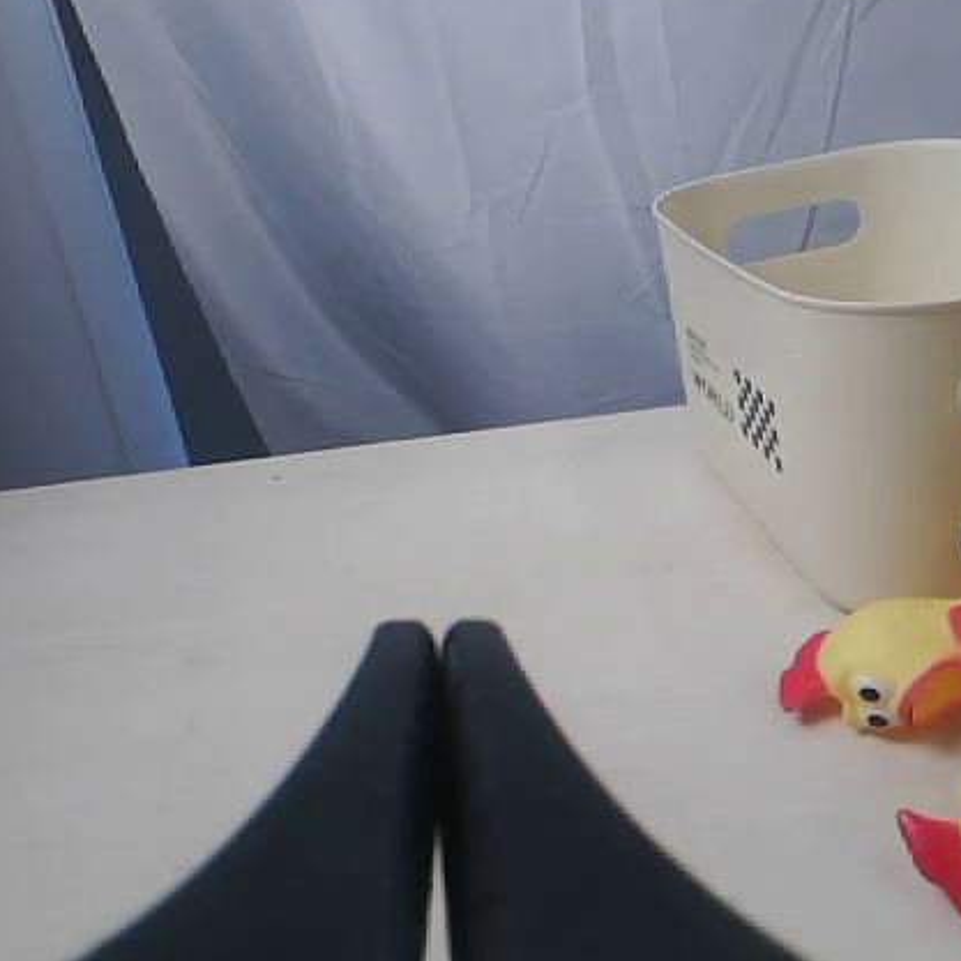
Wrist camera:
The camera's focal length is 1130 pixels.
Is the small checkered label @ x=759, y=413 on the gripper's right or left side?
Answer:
right
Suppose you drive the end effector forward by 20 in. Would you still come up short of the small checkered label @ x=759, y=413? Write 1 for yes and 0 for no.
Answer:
0
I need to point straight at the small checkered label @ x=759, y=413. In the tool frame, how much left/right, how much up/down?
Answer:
5.4 in right, 4.0 in down
